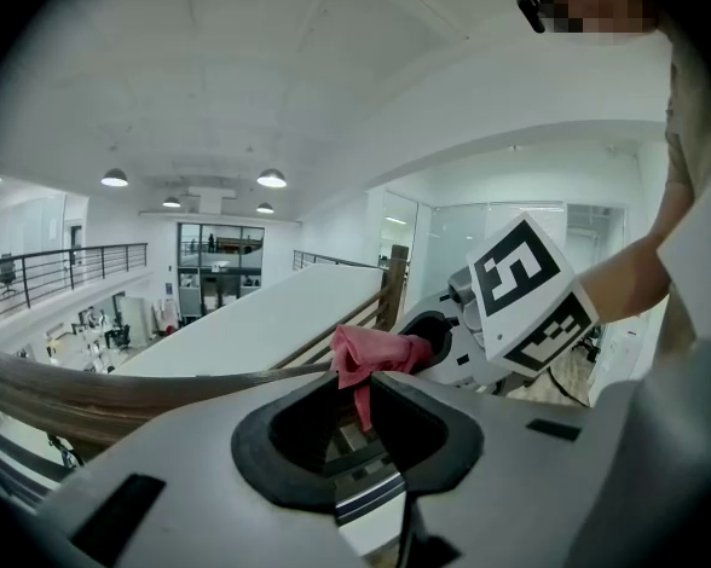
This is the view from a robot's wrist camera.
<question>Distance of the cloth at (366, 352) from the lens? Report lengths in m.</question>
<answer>It's 0.162 m away.</answer>
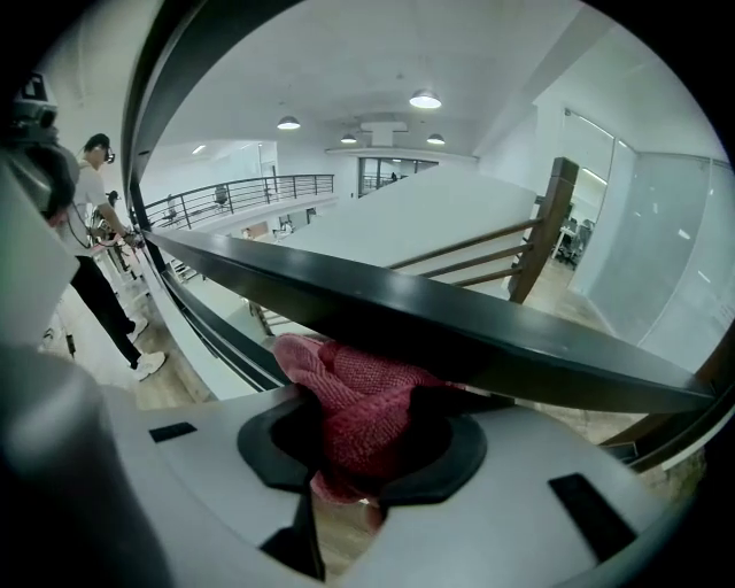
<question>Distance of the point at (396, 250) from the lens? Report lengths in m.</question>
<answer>It's 1.710 m away.</answer>
